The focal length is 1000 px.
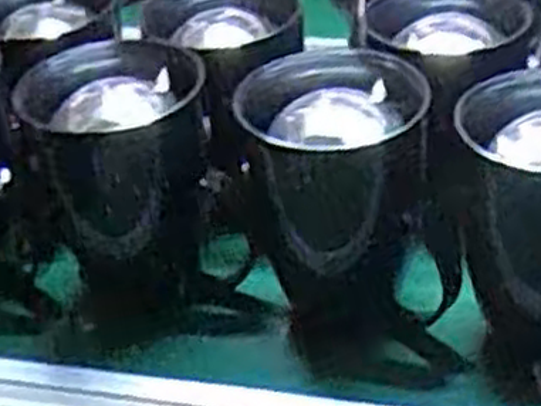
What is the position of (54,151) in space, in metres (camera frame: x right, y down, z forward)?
(-0.152, -0.037, 0.730)

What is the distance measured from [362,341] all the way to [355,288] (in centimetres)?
4.7

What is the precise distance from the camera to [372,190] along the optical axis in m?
0.73

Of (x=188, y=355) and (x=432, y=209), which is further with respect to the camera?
(x=188, y=355)

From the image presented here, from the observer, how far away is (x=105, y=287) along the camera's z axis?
833mm

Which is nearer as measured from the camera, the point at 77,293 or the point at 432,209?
the point at 432,209

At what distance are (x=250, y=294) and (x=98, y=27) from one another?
26.9 centimetres

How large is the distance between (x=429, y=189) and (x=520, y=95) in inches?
3.86

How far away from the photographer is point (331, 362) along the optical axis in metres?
0.81

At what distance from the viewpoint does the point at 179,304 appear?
32.80 inches

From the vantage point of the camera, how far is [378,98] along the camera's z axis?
0.71 m

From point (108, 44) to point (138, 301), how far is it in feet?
0.69

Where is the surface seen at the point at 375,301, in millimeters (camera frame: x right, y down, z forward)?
(82, 77, 784)

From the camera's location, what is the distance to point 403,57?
2.348 ft

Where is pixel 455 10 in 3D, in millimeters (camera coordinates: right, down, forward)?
(152, -159, 816)

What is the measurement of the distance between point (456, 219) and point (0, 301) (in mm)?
367

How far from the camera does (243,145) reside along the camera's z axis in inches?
28.48

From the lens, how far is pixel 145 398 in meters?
0.72

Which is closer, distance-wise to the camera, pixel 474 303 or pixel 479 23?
pixel 474 303

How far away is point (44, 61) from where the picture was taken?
761 millimetres

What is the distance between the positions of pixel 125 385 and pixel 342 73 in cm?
27.0
